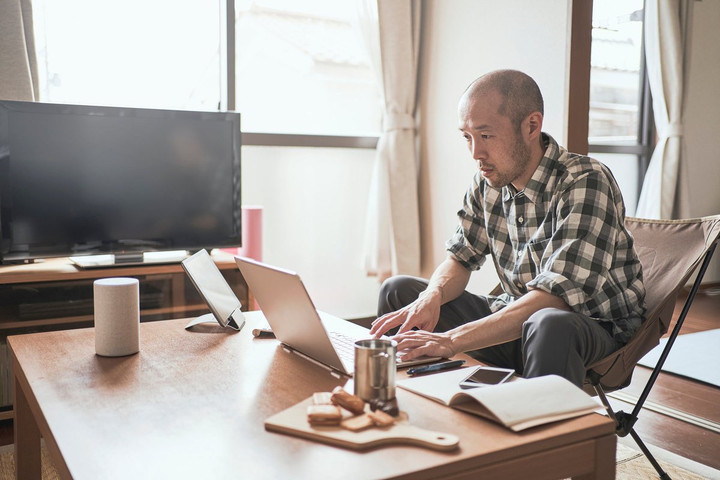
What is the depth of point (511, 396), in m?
0.970
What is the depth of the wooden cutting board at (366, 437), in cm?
88.4
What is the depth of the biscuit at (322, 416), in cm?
91.8
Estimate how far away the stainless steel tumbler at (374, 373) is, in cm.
100.3
